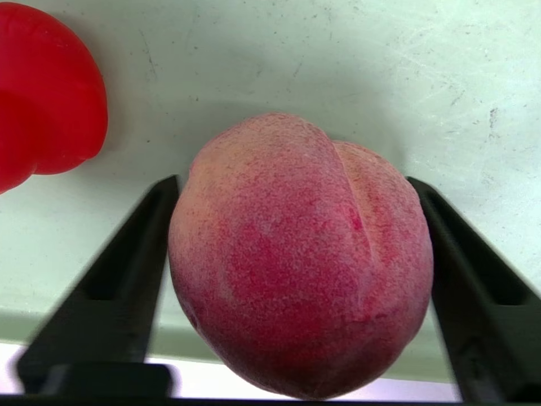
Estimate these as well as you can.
With respect to the camera, is the peach moved farther or closer when it's brought to the small red toy? Return JSON.
=> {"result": "farther"}
Does the peach come in wider than 10 cm? Return JSON.
=> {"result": false}
Toward the peach: must the small red toy shift left or right in the frame? Return JSON.
=> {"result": "right"}
Toward the small red toy in the image: is the peach moved up or down? Return JSON.
=> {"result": "up"}
